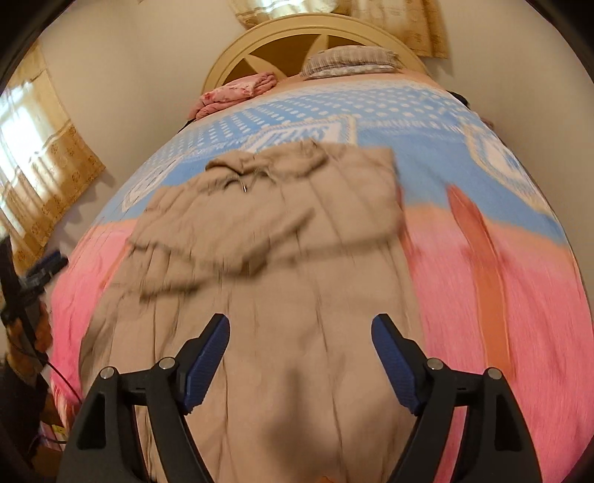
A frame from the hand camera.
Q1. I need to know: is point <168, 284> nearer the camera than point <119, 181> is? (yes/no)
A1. Yes.

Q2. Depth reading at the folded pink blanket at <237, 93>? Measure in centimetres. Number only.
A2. 108.4

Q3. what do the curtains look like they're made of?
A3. They look like woven fabric.

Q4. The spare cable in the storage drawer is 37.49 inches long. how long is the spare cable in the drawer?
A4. 37.49 inches

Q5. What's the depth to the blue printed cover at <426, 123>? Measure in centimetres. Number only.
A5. 45.9

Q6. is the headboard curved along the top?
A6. Yes, its top edge is a rounded arch.

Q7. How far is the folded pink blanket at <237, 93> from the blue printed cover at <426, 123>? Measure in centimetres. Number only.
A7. 113.1

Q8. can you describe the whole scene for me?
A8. A gripper with two open fingers is facing a bed in a room with pale walls and patterned curtains. A beige garment is spread out on the colorful bedding. At the left edge, a hand is holding a black device with a cable.

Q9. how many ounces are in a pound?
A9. 16 ounces

